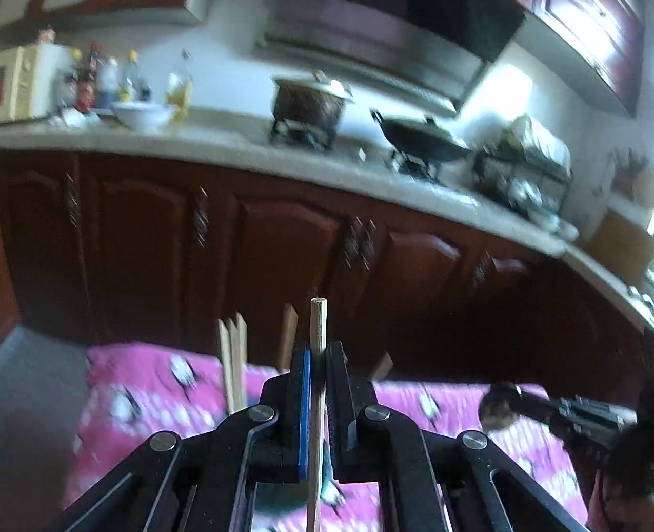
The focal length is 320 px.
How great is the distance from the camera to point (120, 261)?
29.87 inches

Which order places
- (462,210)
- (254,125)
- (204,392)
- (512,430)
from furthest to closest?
(254,125) > (462,210) > (512,430) > (204,392)

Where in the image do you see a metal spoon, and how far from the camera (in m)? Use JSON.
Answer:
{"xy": [499, 406], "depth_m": 0.213}

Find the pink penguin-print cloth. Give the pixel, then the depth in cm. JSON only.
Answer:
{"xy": [155, 404], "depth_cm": 34.6}

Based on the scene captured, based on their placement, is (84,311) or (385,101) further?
(385,101)

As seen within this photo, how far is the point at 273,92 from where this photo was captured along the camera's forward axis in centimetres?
108.1

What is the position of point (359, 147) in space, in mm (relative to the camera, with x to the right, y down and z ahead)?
(124, -447, 1129)

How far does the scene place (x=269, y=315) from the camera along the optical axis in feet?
2.995

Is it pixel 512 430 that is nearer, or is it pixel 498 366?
pixel 512 430

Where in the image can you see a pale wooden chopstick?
[317,455]

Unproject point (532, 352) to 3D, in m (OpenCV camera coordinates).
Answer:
(0.797, 0.323, 0.998)

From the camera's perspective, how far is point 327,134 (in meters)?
0.947

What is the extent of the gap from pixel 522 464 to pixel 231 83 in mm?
1436

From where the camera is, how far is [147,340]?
2.977ft

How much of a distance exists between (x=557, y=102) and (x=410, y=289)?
4.455ft

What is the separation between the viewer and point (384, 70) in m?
1.056

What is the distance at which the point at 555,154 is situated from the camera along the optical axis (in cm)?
111.3

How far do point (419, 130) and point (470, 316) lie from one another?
648 mm

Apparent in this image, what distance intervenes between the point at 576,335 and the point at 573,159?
1.064m

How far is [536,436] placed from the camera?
0.458 metres
